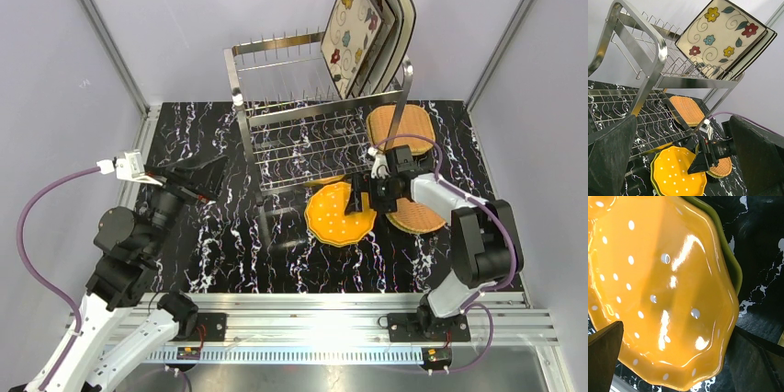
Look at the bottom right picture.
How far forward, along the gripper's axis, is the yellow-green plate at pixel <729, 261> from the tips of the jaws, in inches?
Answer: Approx. 0.7 in.
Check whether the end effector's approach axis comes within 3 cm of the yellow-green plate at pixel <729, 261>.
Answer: nope
